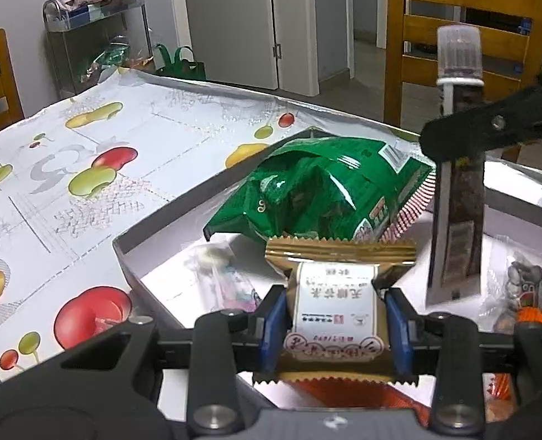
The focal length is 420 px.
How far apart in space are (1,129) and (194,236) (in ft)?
3.839

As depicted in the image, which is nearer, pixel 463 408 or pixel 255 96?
pixel 463 408

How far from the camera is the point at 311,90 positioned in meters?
2.434

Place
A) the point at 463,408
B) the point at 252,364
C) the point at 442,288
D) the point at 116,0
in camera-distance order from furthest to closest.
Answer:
the point at 116,0
the point at 442,288
the point at 252,364
the point at 463,408

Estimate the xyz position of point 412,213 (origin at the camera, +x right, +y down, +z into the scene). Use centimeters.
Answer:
(8.2, -0.3, 23.1)

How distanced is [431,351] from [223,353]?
5.0cm

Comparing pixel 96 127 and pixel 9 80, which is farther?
pixel 9 80

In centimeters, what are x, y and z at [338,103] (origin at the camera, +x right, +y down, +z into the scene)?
(38.5, -67.5, 229.9)

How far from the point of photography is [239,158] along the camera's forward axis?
0.386 m

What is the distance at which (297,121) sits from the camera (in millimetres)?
399

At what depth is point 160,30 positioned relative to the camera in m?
1.545

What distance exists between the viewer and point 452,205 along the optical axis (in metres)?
0.164

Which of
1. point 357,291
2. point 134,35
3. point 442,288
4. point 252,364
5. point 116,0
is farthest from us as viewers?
point 134,35

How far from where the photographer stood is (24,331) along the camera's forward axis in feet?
0.800

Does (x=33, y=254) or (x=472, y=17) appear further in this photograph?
(x=472, y=17)

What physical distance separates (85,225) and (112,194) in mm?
45

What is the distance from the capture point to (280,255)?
0.158 metres

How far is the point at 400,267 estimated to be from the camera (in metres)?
0.145

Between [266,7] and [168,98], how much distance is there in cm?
206.7

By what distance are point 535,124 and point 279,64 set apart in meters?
2.556

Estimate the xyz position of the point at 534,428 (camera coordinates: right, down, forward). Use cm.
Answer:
(3.8, 3.3, 4.7)

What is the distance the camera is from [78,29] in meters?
1.184

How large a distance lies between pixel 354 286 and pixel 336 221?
7.2 centimetres
